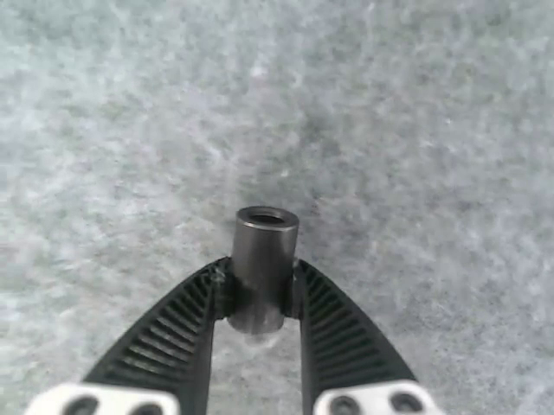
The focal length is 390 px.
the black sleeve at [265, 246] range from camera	11 centimeters
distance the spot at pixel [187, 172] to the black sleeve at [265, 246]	4 centimeters
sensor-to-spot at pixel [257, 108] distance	12 centimeters
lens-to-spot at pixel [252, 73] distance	11 centimeters
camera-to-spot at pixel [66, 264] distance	13 centimeters
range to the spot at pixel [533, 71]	12 centimeters
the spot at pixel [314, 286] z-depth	11 centimeters
